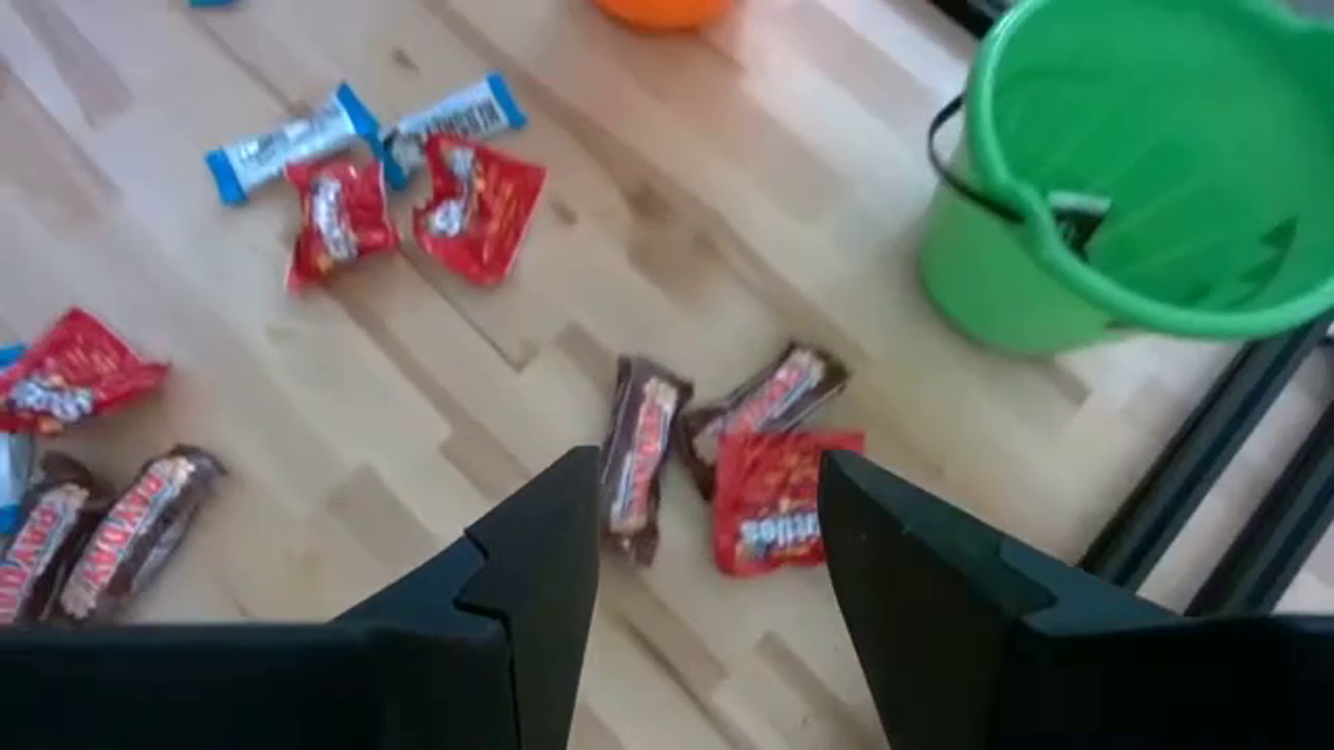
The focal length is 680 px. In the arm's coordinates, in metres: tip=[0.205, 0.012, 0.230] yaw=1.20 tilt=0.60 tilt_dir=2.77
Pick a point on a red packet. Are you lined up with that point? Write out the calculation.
Red packet: pixel (768, 507)
Where the gripper would land, going straight down: (686, 521)
Gap right in the picture ~ 0.040 m
Gap up in the picture ~ 0.007 m
Picture right, in the arm's axes = (cos(yaw), sin(yaw)) = (cos(1.20), sin(1.20)) = (0.362, 0.932)
Picture up, in the arm's axes = (-sin(yaw), cos(yaw)) = (-0.932, 0.362)
Move = gap right * picture right + gap up * picture up = 0.040 * (0.362, 0.932) + 0.007 * (-0.932, 0.362) = (0.008, 0.040) m
Goal = tip + move = (0.205, 0.012) + (0.008, 0.040) = (0.213, 0.052) m
Length of the move = sqrt(0.008**2 + 0.040**2) = 0.041 m
Lined up (within 0.02 m)? 0.041 >= 0.02, so no
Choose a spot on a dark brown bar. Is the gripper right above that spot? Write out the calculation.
Dark brown bar: pixel (638, 455)
Where the gripper would land, going straight down: (686, 521)
Gap right in the picture ~ -0.024 m
Gap up in the picture ~ 0.031 m
Picture right, in the arm's axes = (cos(yaw), sin(yaw)) = (cos(1.20), sin(1.20)) = (0.362, 0.932)
Picture up, in the arm's axes = (-sin(yaw), cos(yaw)) = (-0.932, 0.362)
Move = gap right * picture right + gap up * picture up = -0.024 * (0.362, 0.932) + 0.031 * (-0.932, 0.362) = (-0.038, -0.011) m
Goal = tip + move = (0.205, 0.012) + (-0.038, -0.011) = (0.167, 0.001) m
Length of the move = sqrt((-0.038)**2 + (-0.011)**2) = 0.040 m
Lined up (within 0.02 m)? 0.040 >= 0.02, so no
